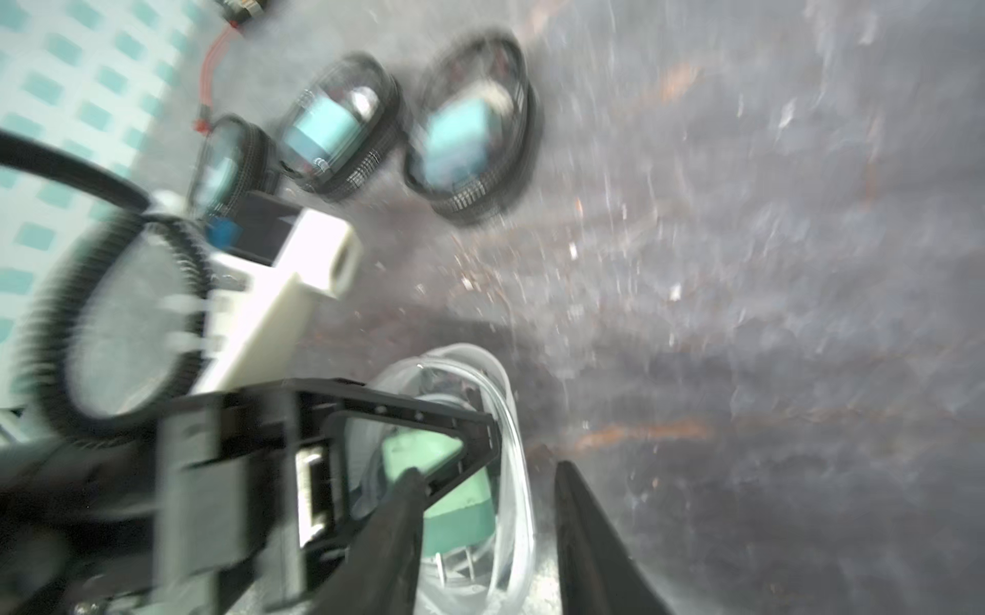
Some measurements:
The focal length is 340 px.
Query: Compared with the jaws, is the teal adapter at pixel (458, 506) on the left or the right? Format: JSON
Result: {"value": "left"}
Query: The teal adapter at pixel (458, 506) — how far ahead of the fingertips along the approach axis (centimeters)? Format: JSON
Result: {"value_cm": 2.6}
